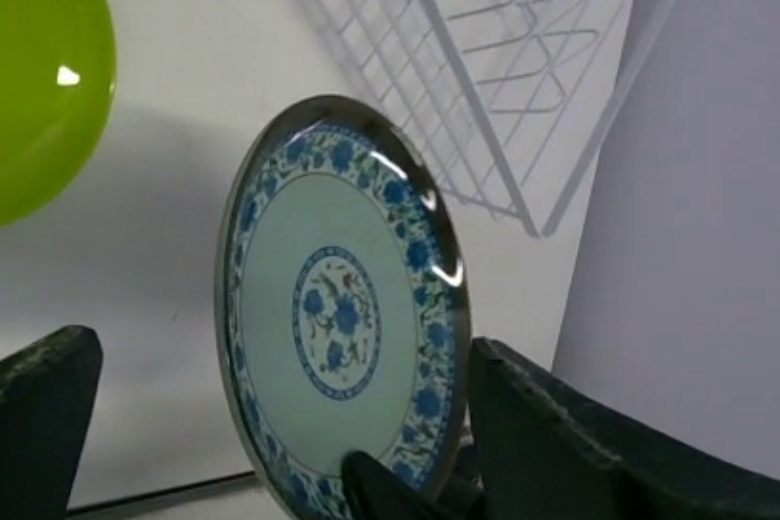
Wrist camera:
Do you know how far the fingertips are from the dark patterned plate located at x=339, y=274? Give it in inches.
~4.8 inches
